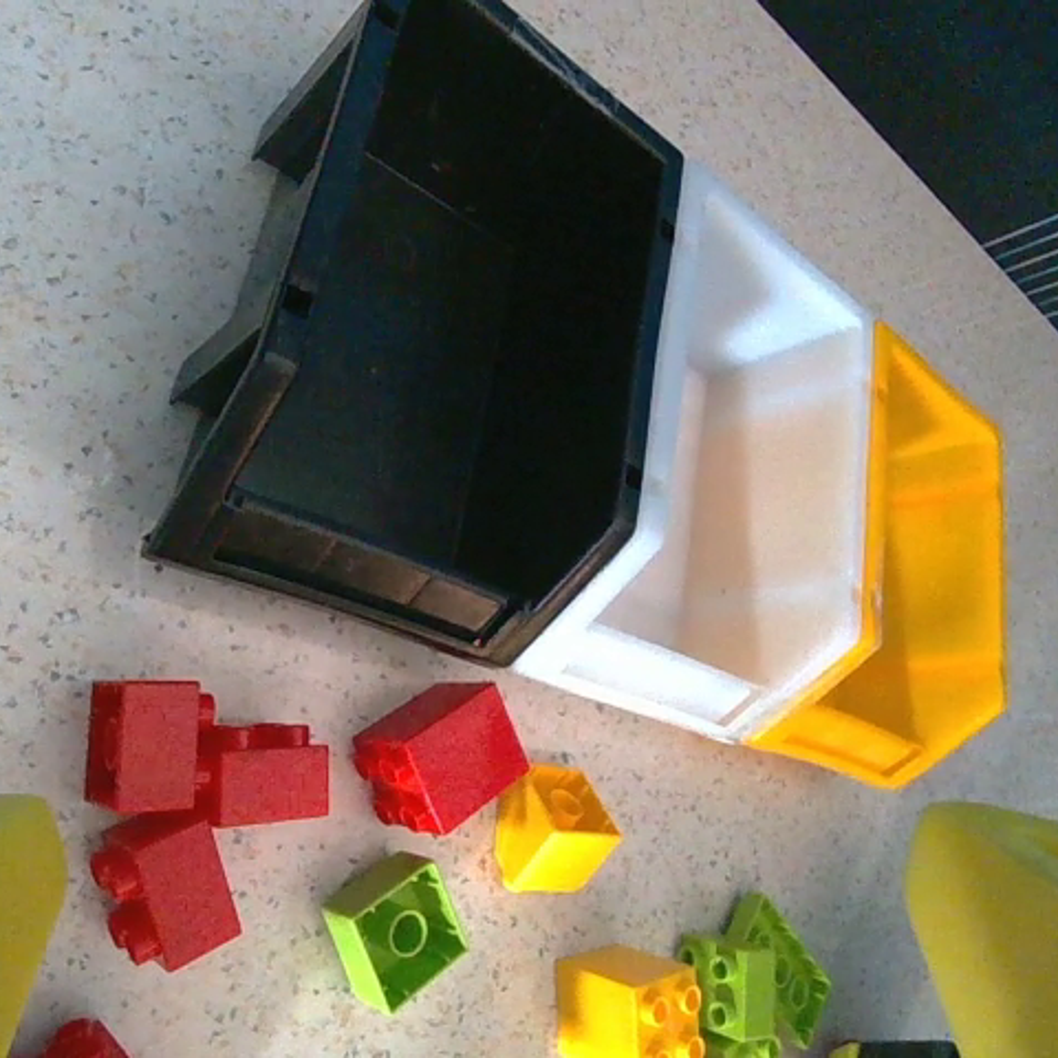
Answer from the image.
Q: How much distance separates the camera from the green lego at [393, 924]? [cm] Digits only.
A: 24.9
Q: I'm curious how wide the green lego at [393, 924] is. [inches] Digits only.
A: 1.4
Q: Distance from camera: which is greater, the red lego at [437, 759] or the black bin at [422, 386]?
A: black bin
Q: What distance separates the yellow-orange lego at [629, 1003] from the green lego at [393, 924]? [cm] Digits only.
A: 9.2
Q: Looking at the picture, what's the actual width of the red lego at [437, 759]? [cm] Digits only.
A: 5.0
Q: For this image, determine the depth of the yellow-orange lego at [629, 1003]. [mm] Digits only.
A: 282
